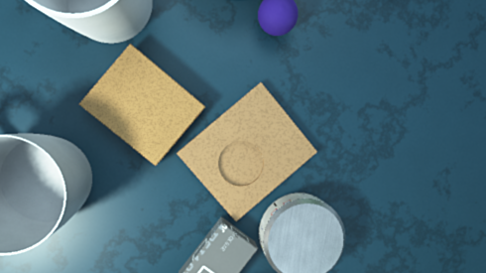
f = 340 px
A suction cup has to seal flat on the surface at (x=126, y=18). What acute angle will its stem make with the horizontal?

2°

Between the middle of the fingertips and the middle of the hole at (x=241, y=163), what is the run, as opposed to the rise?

3.2 cm

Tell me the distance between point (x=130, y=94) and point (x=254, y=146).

13.4 cm

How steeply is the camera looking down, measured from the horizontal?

83°

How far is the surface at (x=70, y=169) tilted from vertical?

1°

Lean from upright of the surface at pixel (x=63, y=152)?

2°

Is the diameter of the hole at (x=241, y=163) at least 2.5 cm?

yes

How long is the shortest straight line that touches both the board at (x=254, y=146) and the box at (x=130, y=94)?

0.8 cm

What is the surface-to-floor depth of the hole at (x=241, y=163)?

0.4 cm

